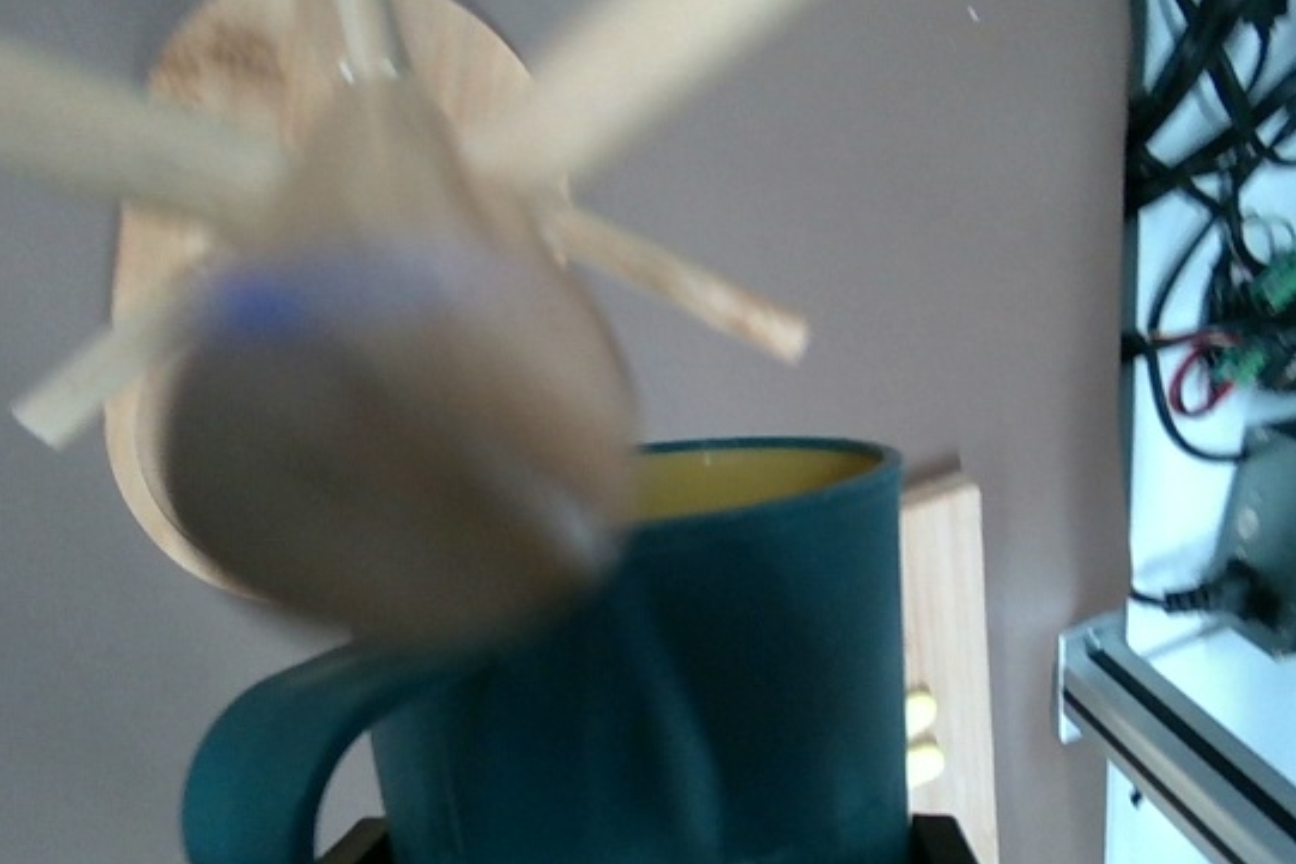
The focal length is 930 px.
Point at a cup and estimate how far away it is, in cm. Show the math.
Position in the image: (645, 805)
Edges: (191, 770), (903, 760)
Span in pixels = sqrt((903 - 191)^2 + (770 - 760)^2) = 712 px
Physical span ≈ 8.2 cm
Distance = focal length * physical span / span in pixels = 930 * 8.2 / 712 = 10.7 cm
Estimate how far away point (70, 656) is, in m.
0.34
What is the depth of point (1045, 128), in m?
0.36
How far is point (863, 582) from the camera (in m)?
0.11
